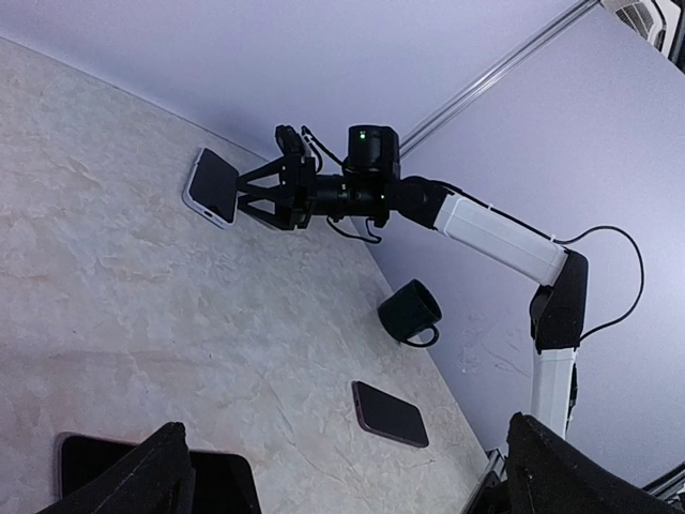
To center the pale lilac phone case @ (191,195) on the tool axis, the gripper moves 18.2 cm to the left and 3.3 cm down.
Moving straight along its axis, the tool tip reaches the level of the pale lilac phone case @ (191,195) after 35.3 cm.
